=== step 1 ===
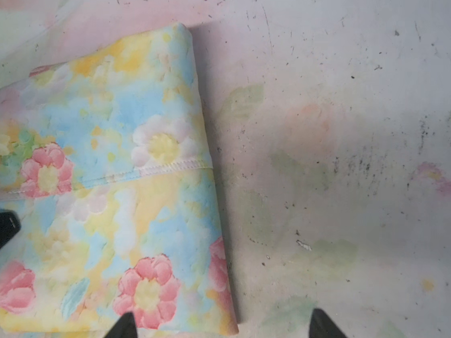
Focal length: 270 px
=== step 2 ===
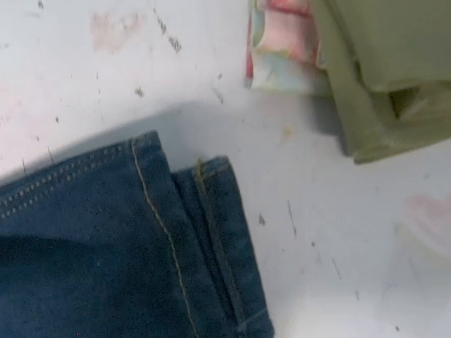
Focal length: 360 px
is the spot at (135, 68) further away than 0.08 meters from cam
yes

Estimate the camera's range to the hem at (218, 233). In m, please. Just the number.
0.177

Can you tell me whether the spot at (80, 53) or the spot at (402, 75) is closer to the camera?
spot at (402, 75)

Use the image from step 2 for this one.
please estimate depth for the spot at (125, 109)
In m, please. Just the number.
0.193

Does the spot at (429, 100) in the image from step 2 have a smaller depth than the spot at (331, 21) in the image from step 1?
yes

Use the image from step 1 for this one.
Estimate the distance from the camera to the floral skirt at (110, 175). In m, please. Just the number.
0.207

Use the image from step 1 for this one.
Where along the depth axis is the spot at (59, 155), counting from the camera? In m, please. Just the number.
0.216

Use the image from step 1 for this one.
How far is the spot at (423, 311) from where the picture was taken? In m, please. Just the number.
0.185

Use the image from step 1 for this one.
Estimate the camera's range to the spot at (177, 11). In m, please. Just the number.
0.277

